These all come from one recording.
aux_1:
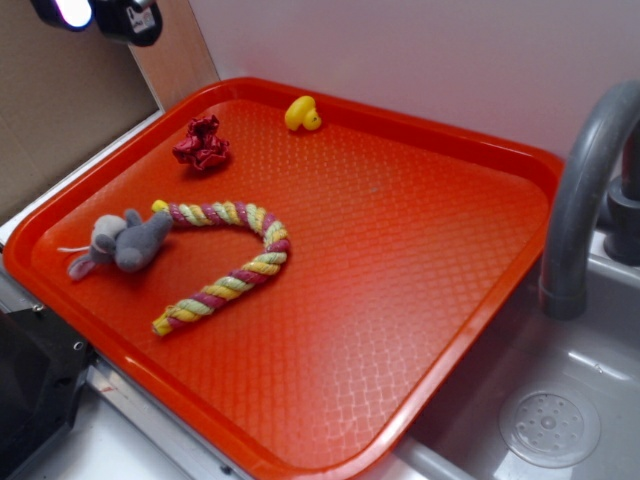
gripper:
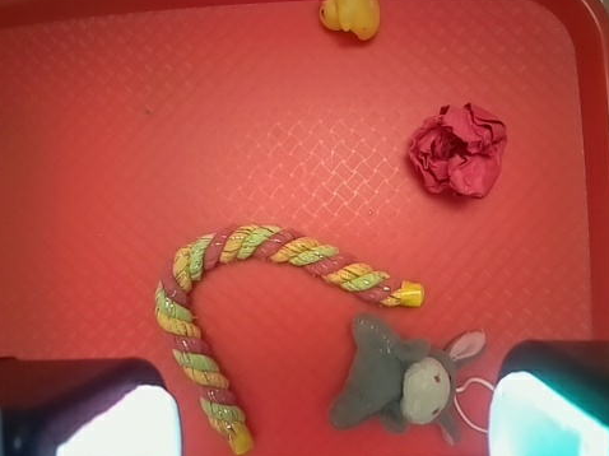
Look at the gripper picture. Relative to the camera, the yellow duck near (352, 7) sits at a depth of 204 millimeters.
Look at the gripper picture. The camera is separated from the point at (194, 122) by 220 millimeters.
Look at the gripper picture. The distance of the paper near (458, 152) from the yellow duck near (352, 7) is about 88 millimeters.
